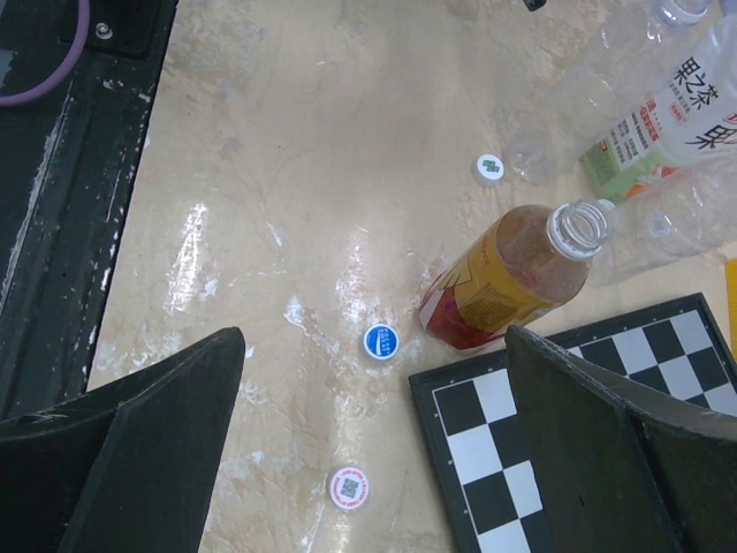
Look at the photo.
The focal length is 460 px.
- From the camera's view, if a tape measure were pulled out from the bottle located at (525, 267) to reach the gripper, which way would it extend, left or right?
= left
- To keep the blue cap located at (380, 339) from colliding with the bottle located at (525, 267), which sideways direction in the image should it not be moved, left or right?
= right
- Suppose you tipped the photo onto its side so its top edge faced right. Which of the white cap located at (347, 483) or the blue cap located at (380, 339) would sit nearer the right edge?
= the blue cap
